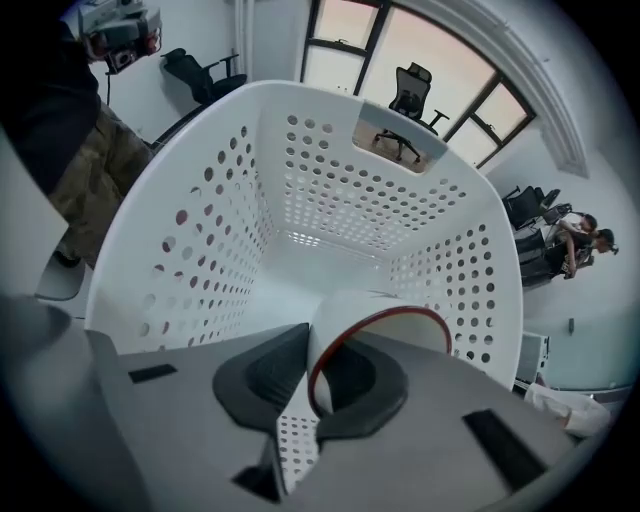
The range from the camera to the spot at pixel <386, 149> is 1640mm.
